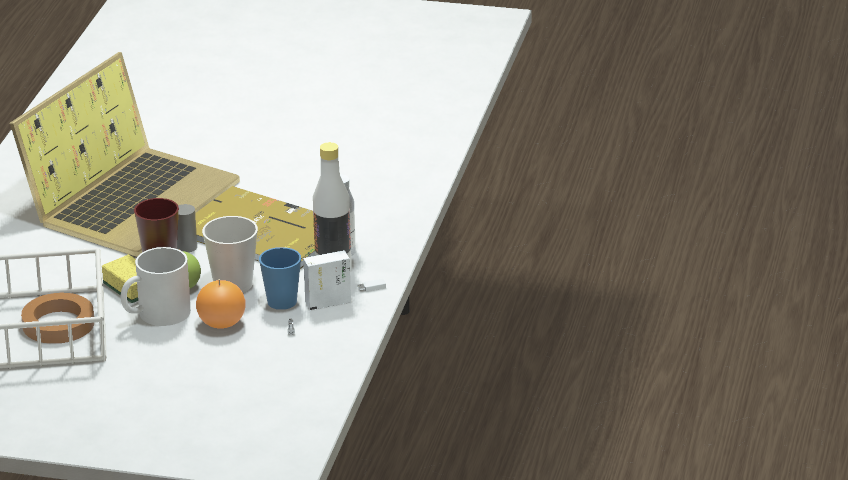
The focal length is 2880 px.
measured depth of the spot at pixel x=132, y=123: 508 centimeters
measured depth of the cup seen at x=280, y=276: 463 centimeters
measured depth of the box seen at x=327, y=280: 465 centimeters
measured depth of the spot at pixel x=6, y=113: 693 centimeters
measured depth of the spot at pixel x=784, y=251: 632 centimeters
